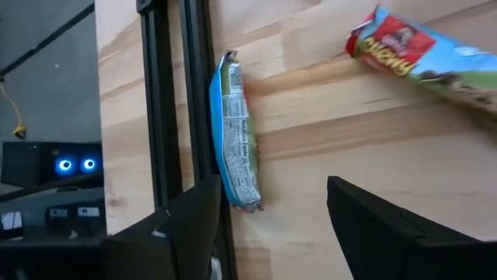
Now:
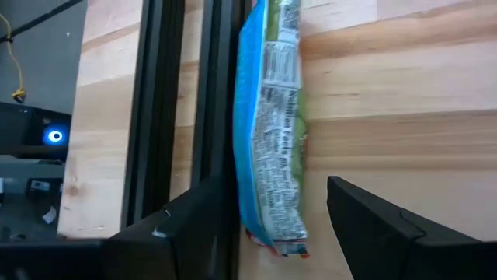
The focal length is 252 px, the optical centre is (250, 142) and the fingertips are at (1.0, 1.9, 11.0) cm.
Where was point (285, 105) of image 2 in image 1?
[241, 128]
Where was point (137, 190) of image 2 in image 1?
[162, 194]
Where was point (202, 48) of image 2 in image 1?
[188, 96]
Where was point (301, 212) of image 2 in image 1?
[258, 187]
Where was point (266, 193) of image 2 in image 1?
[236, 179]
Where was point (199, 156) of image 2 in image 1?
[197, 165]
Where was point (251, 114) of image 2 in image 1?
[220, 137]
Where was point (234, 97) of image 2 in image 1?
[211, 127]
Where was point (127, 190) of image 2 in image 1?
[156, 195]
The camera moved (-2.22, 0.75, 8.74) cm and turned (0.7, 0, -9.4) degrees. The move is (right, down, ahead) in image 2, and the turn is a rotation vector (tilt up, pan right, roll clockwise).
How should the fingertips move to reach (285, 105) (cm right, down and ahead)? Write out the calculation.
In image 1: (241, 128)
Lens distortion: small
Corrected for the turn = (241, 128) rotated by (-0.7, 0, 9.4) degrees = (243, 130)
Shift in x = 243 - 285 = -42 px
Pixels from centre = 243 - 250 = -7 px
Depth = (focal length × move right - pixels from centre × move ahead) / shift = (252 × (-2.22) - (-7) × 8.74) / (-42) = (-559.44 - (-61.18)) / (-42) = -498.26 / (-42) = 11.9 cm
Right of the camera = (x - centre x) × depth / focal length = (285 - 250) × 11.9 / 252 = 1.7 cm
Down from the camera = (y - centre y) × depth / focal length = (105 - 142) × 11.9 / 252 = -1.7 cm
From the fingertips = (right, down, depth) - fingertips = (1.7, -1.7, 11.9) - (1.0, 1.9, 11.0) = (0.7, -3.6, 0.9) cm
Between the fingers? no
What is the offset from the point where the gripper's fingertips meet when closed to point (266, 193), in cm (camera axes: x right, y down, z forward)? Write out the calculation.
In image 1: (236, 179)
Lens distortion: small
Corrected for the turn = (236, 179) rotated by (-0.7, 0, 9.4) degrees = (230, 179)
Shift in x = 230 - 266 = -36 px
Pixels from centre = 230 - 250 = -20 px
Depth = (focal length × move right - pixels from centre × move ahead) / shift = (252 × (-2.22) - (-20) × 8.74) / (-36) = (-559.44 - (-174.8)) / (-36) = -384.64 / (-36) = 10.7 cm
Right of the camera = (x - centre x) × depth / focal length = (266 - 250) × 10.7 / 252 = 0.7 cm
Down from the camera = (y - centre y) × depth / focal length = (193 - 142) × 10.7 / 252 = 2.2 cm
From the fingertips = (right, down, depth) - fingertips = (0.7, 2.2, 10.7) - (1.0, 1.9, 11.0) = (-0.3, 0.3, -0.3) cm
Between the fingers? yes
